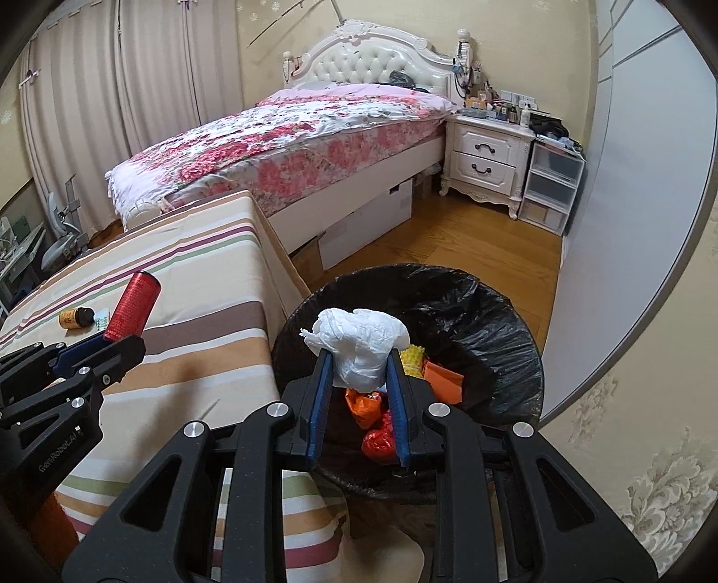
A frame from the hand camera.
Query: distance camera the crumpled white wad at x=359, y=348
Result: In this image, the depth of the crumpled white wad at x=359, y=348 is roughly 115mm.
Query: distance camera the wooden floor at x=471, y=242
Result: In this image, the depth of the wooden floor at x=471, y=242 is roughly 1333mm.
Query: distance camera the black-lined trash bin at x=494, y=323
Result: In this image, the depth of the black-lined trash bin at x=494, y=323 is roughly 287mm.
